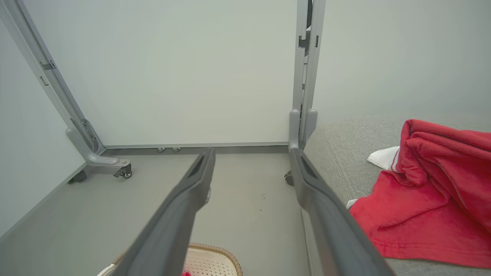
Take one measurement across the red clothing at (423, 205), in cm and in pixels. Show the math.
Real size ~ 15.6 cm
Opposite edges: (418, 257), (432, 123)
Apparent size = sqrt((432 - 418)**2 + (257 - 123)**2) = 135 px
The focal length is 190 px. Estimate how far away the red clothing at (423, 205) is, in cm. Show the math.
Depth = focal length * real size / apparent size = 190 * 15.6 / 135 = 22.0 cm
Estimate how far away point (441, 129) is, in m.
0.213
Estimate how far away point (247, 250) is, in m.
0.546
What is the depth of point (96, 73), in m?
0.743
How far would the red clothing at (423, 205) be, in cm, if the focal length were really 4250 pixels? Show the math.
Depth = focal length * real size / apparent size = 4250 * 15.6 / 135 = 491.1 cm
